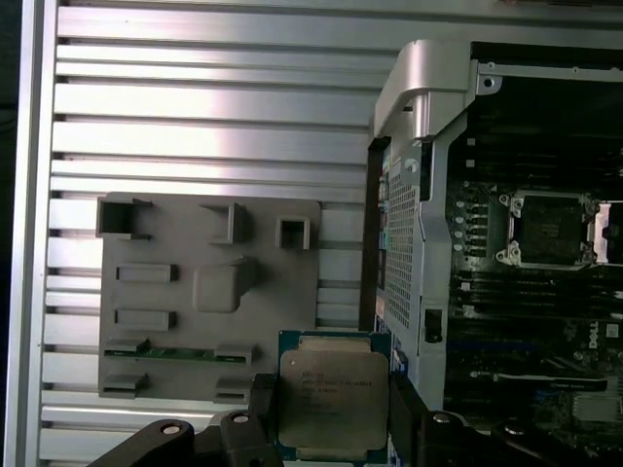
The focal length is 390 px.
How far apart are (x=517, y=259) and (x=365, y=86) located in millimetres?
229

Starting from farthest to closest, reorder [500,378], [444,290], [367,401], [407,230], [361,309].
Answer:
[361,309]
[500,378]
[407,230]
[444,290]
[367,401]

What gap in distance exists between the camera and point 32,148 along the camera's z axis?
398 mm

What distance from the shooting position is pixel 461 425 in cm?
11.1

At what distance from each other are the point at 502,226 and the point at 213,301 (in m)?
0.283

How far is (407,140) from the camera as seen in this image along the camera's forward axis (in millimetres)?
271

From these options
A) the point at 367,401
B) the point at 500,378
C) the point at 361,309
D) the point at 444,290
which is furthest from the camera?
the point at 361,309

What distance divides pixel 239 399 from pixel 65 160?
0.991 ft

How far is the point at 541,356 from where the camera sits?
1.126ft

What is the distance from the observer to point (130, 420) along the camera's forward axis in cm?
39.6

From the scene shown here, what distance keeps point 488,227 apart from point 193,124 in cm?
31.2

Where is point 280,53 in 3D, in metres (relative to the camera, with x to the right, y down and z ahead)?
(-0.030, -0.190, 0.396)

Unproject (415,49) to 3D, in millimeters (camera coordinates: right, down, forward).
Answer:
(62, -111, 227)

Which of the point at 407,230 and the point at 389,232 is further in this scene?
the point at 389,232

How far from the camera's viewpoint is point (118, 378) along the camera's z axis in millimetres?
373

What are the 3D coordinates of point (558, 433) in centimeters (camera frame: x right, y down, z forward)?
(24.6, 19.4, 37.8)

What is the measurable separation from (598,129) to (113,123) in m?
0.468

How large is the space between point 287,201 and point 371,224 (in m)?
0.086

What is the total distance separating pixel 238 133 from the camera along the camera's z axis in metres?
0.396

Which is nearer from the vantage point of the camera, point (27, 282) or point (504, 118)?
point (504, 118)

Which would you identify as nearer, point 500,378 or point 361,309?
point 500,378

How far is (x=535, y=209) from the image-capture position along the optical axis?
0.371m

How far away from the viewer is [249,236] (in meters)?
0.389
